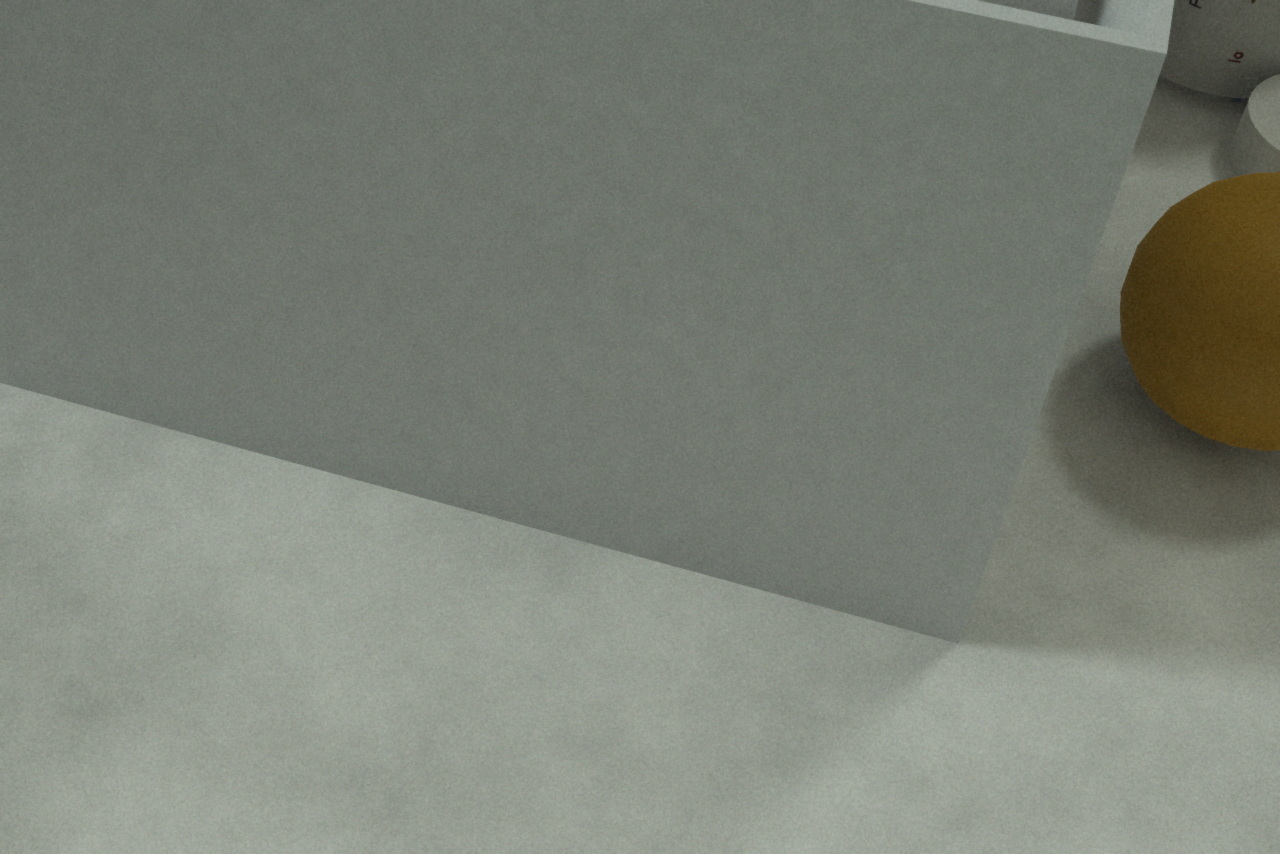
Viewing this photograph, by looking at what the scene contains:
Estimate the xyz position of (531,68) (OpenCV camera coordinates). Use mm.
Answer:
(-20, -66, 293)

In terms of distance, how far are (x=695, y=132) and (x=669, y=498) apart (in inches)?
4.24

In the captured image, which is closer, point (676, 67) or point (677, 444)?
point (676, 67)

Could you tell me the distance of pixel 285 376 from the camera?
383mm

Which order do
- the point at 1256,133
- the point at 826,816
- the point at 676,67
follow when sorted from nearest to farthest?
1. the point at 676,67
2. the point at 826,816
3. the point at 1256,133

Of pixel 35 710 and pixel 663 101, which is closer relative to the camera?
pixel 663 101

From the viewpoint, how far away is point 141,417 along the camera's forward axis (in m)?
0.414

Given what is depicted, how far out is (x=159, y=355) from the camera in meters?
0.392

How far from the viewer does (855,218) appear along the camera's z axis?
0.296 meters

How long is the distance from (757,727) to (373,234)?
0.140 m

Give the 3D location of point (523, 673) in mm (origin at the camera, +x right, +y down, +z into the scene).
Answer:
(-27, 58, 370)

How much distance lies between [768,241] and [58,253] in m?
0.176

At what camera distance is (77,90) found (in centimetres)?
33.3

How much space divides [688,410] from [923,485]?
0.054 m

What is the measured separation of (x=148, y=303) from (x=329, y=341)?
0.047m

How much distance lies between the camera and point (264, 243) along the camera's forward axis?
0.350 meters

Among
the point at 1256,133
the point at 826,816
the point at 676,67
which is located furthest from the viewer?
the point at 1256,133

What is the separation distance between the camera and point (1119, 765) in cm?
36.1

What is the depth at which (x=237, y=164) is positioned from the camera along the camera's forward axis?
335 mm

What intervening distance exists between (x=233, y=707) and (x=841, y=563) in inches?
5.66

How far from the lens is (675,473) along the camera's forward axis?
0.366 meters

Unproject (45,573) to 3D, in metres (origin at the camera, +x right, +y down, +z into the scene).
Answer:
(-0.143, 0.035, 0.383)
